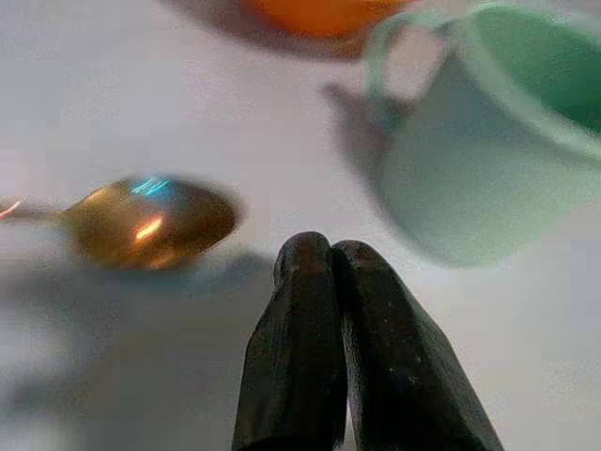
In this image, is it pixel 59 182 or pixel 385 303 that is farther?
pixel 59 182

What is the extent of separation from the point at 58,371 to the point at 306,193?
0.393ft

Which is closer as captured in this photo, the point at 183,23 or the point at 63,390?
the point at 63,390

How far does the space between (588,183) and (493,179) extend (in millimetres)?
28

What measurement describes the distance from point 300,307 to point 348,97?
18.6 centimetres

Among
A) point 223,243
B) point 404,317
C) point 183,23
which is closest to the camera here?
point 404,317

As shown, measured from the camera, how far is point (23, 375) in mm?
122

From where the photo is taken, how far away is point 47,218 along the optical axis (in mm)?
149

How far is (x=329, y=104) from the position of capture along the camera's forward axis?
0.221 metres

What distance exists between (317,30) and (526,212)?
0.159m

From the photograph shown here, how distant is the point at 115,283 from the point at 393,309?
11.5cm

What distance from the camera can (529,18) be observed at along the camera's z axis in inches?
5.92

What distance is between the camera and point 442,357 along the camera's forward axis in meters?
0.062

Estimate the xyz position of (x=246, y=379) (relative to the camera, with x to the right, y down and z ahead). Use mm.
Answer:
(-9, 26, 62)

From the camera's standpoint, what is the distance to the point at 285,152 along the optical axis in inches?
7.70

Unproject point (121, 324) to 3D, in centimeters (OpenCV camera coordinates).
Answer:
(-6.4, 3.7, 13.5)

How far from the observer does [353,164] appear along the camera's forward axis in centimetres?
20.2

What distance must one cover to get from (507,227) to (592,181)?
34 millimetres

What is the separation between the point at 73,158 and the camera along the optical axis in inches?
6.55

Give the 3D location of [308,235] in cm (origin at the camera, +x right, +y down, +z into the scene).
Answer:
(0.2, 0.3, 9.3)

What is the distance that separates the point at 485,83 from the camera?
4.95 inches

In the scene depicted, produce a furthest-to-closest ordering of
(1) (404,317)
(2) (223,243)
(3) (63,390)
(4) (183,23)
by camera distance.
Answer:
(4) (183,23), (2) (223,243), (3) (63,390), (1) (404,317)

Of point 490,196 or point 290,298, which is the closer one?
point 290,298
